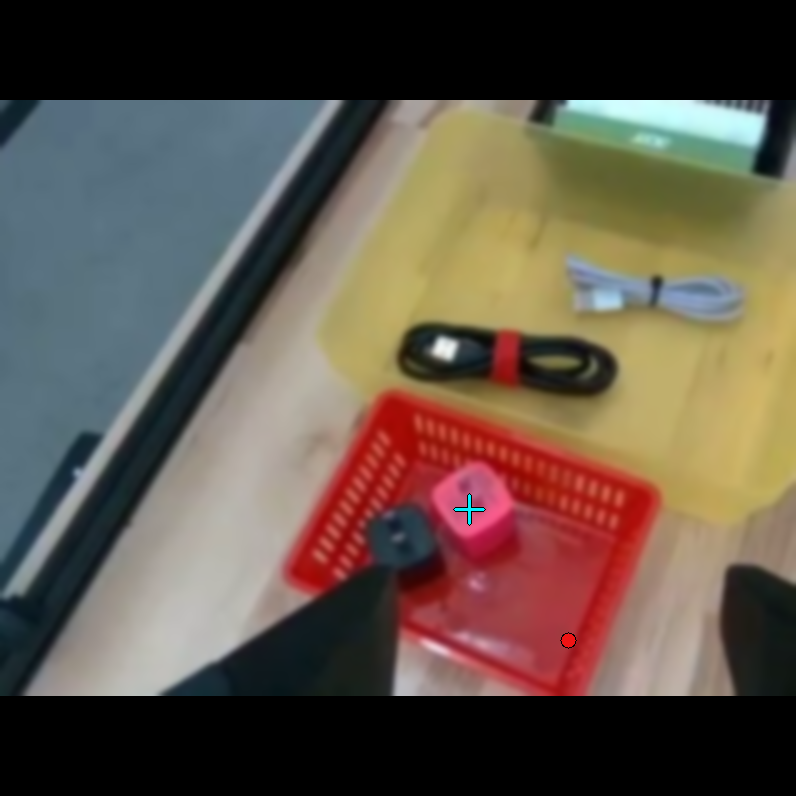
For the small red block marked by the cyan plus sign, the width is 38 mm.
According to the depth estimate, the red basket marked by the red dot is 409 mm from the camera.
